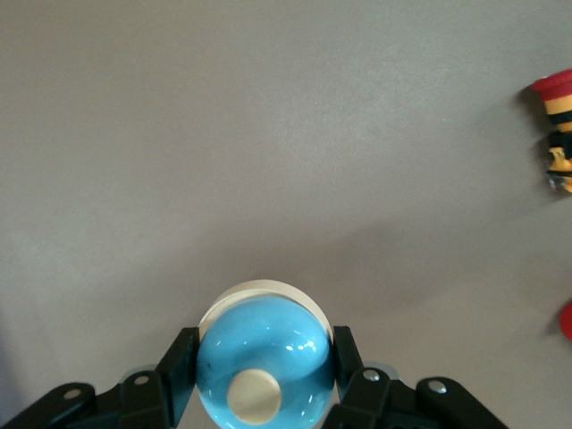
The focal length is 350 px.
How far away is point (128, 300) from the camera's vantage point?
0.260 meters

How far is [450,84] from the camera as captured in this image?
0.757 ft

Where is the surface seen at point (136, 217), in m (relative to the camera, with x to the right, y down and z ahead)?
(-0.111, 0.001, 0.253)

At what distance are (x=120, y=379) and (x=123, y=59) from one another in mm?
240

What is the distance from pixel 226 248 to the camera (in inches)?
9.88

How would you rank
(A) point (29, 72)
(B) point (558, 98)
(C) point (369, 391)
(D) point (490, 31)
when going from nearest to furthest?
1. (C) point (369, 391)
2. (B) point (558, 98)
3. (D) point (490, 31)
4. (A) point (29, 72)

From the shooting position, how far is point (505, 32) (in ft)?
0.740

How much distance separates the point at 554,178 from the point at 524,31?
9.9 centimetres

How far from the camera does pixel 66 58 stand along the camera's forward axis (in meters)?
0.245

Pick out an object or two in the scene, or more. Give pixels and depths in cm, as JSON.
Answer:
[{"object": "blue bell", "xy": [264, 370], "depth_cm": 12.6}]

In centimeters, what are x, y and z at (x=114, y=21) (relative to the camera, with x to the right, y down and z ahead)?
(-12.2, -13.7, 24.1)

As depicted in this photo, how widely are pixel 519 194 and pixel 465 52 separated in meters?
0.103

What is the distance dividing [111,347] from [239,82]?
0.220 meters

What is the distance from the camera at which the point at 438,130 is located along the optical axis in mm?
234

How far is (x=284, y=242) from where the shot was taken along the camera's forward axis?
9.75 inches

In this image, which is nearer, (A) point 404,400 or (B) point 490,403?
(A) point 404,400

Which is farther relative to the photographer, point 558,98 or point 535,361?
point 535,361

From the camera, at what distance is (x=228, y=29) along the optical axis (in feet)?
0.776
